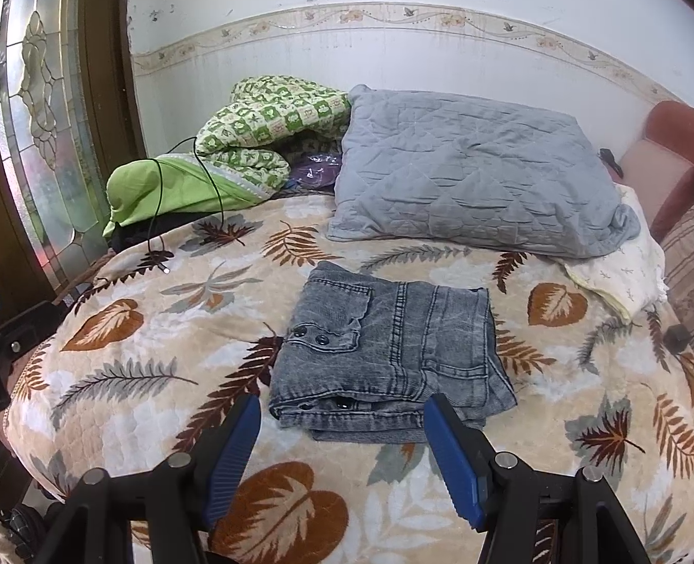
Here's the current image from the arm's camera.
**Question:** What's the range from the camera to the point at (x=296, y=459)? Reply in plain English.
**Answer:** Roughly 263 millimetres.

**Question:** The point at (x=551, y=329) or the point at (x=276, y=425), farther from camera? Reply in plain English.
**Answer:** the point at (x=551, y=329)

**Question:** Pick the nearer of the point at (x=592, y=222) and the point at (x=87, y=236). Reply in plain English.
**Answer:** The point at (x=592, y=222) is nearer.

**Question:** Camera-to-point at (x=366, y=486) range? Reply in plain English.
**Answer:** About 241 millimetres.

